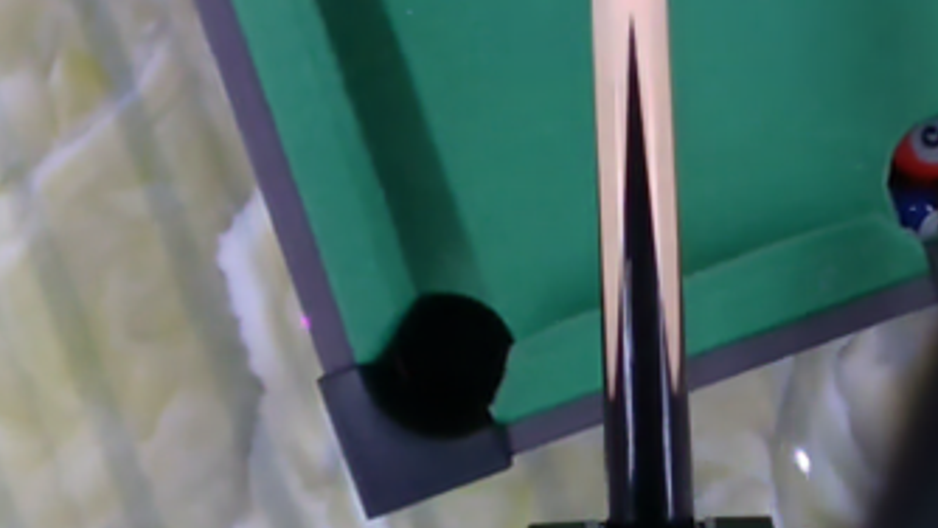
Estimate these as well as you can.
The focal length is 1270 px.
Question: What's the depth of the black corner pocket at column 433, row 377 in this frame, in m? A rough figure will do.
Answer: 0.33

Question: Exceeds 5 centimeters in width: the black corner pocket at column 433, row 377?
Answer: no

